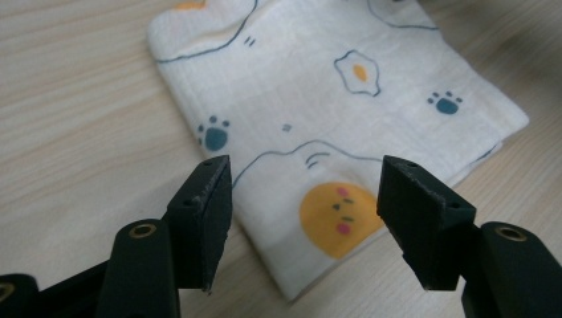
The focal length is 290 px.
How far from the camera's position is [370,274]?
0.12 m

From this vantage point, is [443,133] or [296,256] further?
[443,133]

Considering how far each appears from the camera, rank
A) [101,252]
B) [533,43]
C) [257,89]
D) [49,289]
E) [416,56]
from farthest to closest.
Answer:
1. [533,43]
2. [416,56]
3. [257,89]
4. [101,252]
5. [49,289]

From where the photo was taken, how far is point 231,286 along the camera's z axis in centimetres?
11.3

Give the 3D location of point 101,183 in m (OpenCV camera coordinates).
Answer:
(-0.077, 0.010, 0.122)

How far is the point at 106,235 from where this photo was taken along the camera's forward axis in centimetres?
11.4

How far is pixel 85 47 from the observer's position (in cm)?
14.8

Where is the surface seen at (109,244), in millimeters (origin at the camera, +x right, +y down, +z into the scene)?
(-68, 34, 113)

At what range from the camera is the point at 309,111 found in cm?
13.8

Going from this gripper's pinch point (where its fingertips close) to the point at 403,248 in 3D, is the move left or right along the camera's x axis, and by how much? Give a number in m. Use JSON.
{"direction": "right", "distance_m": 0.027}

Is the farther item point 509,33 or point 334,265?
point 509,33

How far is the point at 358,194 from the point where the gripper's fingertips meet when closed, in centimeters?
2.3

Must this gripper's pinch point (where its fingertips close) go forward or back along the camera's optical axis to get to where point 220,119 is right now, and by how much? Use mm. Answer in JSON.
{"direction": "forward", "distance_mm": 19}

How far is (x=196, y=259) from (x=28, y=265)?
3.34 inches

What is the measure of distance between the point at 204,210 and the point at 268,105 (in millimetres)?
78

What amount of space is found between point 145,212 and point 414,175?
10.3 cm

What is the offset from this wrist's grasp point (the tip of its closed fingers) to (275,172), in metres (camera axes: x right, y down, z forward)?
(-0.012, -0.001, 0.012)

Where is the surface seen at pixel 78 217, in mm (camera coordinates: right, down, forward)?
(-82, 24, 115)

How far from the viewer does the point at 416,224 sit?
0.254 feet

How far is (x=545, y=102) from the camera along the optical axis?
182mm

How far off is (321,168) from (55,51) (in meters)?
0.15

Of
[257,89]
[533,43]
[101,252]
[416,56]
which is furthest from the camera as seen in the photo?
[533,43]

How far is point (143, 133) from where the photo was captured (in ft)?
0.44

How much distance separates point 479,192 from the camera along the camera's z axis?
0.484 ft

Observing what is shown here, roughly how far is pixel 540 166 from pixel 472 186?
48 millimetres

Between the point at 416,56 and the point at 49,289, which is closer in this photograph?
the point at 49,289

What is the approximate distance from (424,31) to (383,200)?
131 mm
